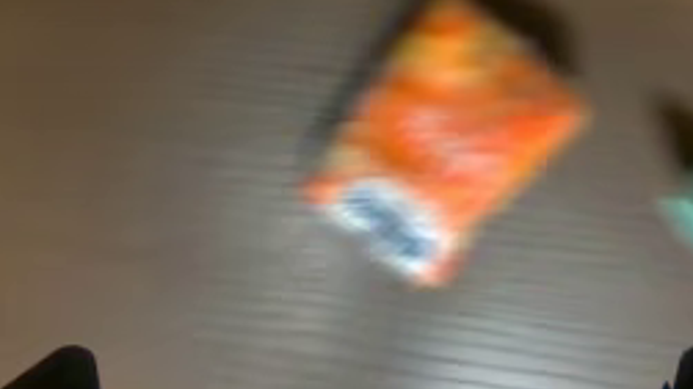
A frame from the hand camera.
the package @ 465,120 maximum length: 2.8 inches
camera depth of the package @ 465,120: 9.8 inches
the package @ 465,120 width, estimated: 1.9 inches
